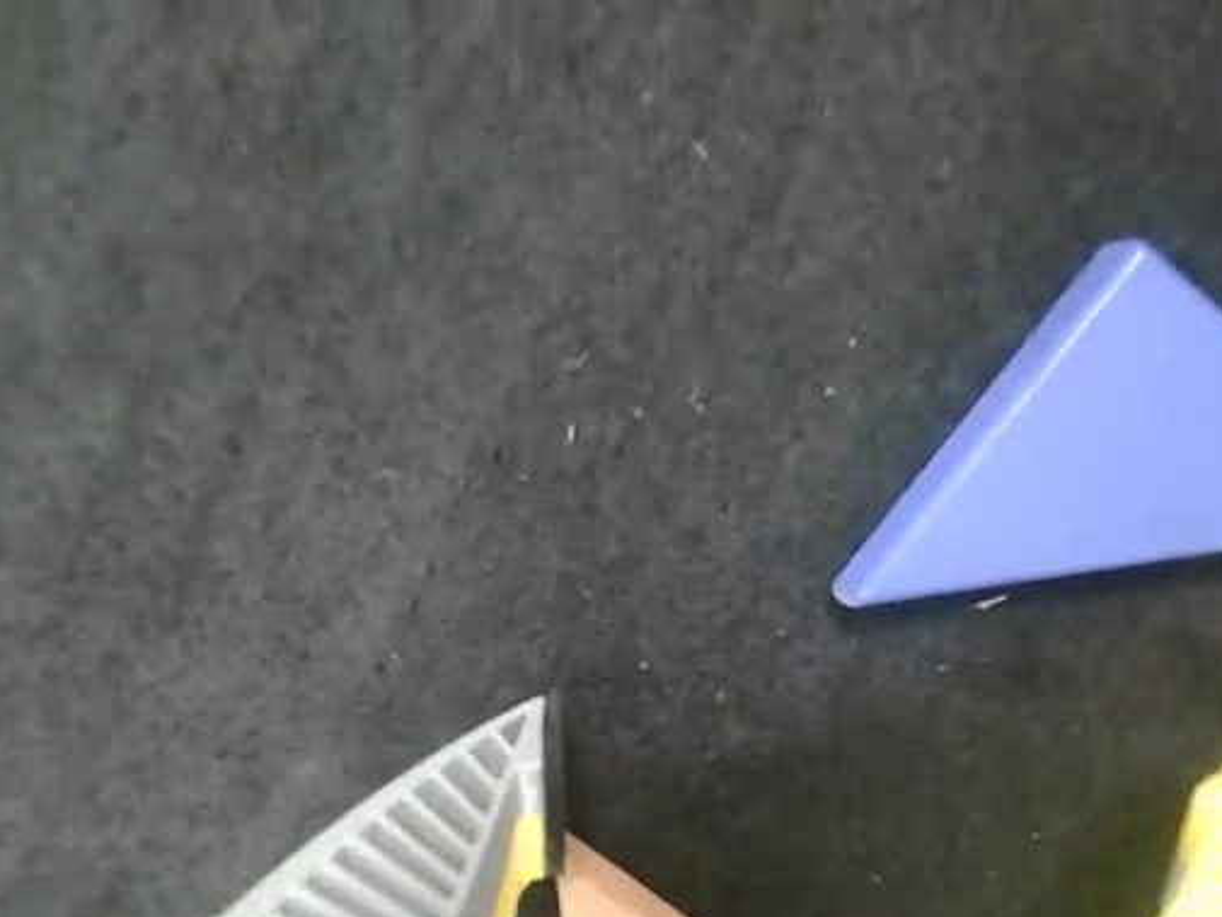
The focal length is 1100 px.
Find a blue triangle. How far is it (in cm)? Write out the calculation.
Location: (1143, 436)
Edges: (1080, 275), (1125, 564)
Apparent size = √((1125 - 1080)² + (564 - 275)²) = 292 px
Physical size ≈ 2.9 cm
Depth = focal length × physical size / apparent size = 1100 × 2.9 / 292 = 10.9 cm
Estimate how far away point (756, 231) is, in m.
0.112
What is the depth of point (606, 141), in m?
0.110
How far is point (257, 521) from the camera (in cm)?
11.7
